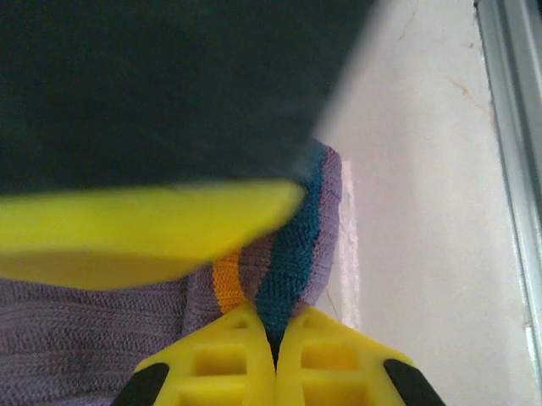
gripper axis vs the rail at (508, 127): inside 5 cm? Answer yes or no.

No

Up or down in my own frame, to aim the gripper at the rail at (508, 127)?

Up

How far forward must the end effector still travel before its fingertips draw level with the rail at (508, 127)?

Approximately 9.0 cm

